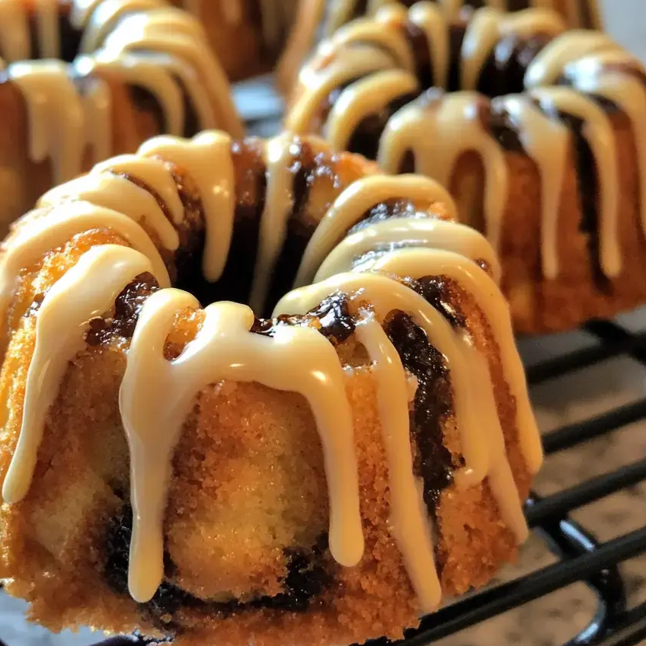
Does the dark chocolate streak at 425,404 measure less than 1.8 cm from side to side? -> Yes.
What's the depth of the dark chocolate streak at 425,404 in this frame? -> Approximately 28 cm.
